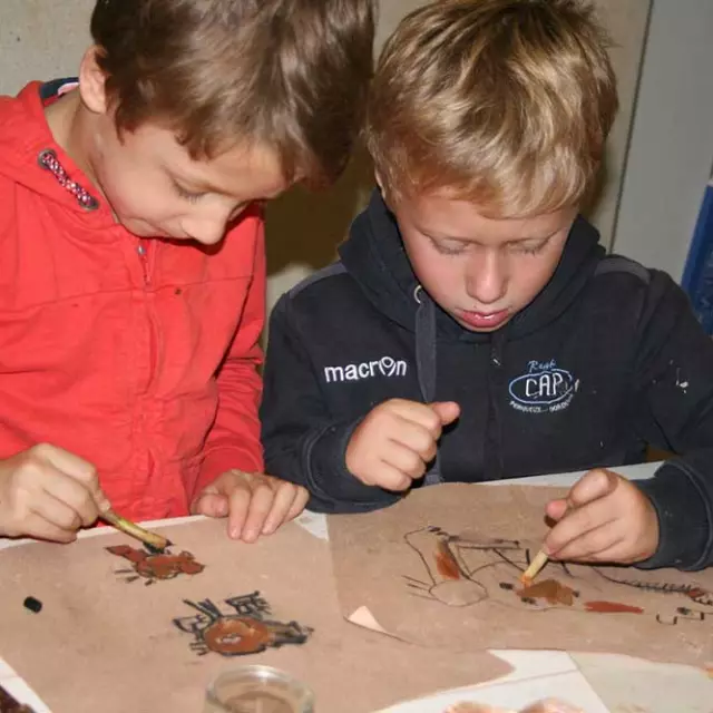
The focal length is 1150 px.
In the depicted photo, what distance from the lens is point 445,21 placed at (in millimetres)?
1043

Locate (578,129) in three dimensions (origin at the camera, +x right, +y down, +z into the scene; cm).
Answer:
(19, -20, 100)

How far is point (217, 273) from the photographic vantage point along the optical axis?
1.12 meters

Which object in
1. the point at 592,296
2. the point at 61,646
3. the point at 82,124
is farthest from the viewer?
the point at 592,296

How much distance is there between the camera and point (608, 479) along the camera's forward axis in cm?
98

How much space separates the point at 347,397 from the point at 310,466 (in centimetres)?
13

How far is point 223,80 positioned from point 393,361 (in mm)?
439

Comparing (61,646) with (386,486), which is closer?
(61,646)

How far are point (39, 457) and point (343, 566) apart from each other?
26 cm

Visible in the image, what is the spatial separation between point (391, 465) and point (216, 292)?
259 mm

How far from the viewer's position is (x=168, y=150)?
34.7 inches

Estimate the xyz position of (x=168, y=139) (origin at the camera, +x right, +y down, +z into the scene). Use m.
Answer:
(-0.14, -0.17, 0.88)

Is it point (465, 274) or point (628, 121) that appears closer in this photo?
point (465, 274)

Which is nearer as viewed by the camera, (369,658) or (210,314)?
(369,658)

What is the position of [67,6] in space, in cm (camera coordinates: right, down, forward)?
(-34, -41, 133)

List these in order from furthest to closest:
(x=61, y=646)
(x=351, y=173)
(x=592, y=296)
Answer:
1. (x=351, y=173)
2. (x=592, y=296)
3. (x=61, y=646)

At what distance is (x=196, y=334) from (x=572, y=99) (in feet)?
1.35

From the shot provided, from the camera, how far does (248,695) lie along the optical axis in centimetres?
73

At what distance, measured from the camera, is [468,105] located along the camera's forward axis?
99 centimetres

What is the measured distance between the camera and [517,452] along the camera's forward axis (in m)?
1.21

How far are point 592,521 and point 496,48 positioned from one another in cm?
42

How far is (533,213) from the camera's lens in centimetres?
99

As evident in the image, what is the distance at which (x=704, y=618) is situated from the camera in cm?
90
